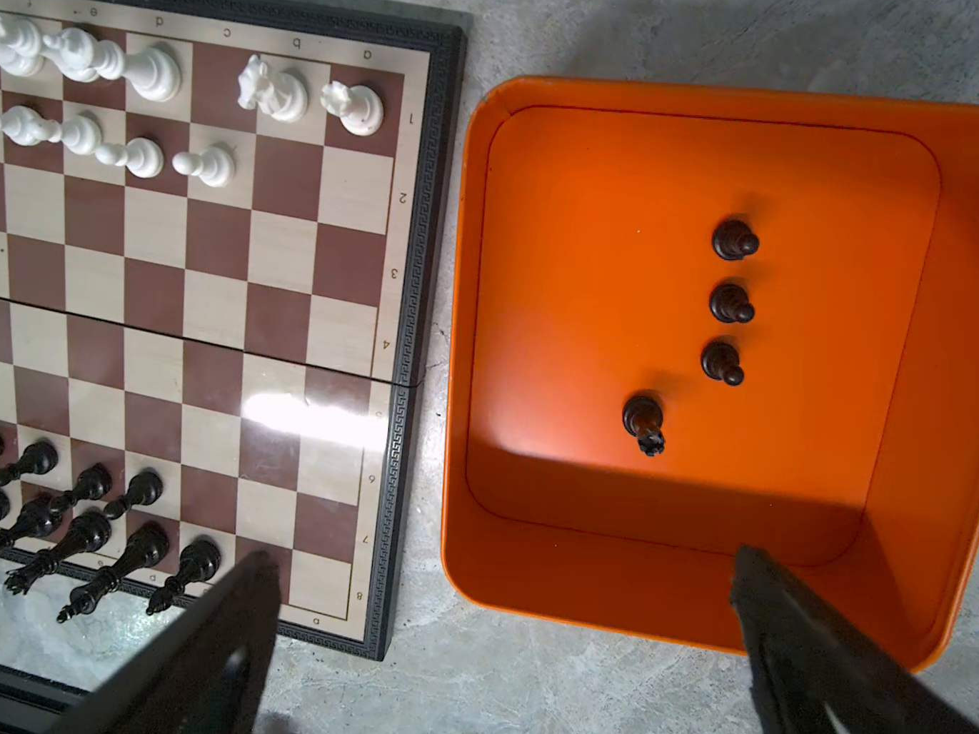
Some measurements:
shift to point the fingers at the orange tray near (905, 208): right 0.16 meters, up 0.03 meters
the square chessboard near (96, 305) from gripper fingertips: 0.24 meters
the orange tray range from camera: 0.19 meters
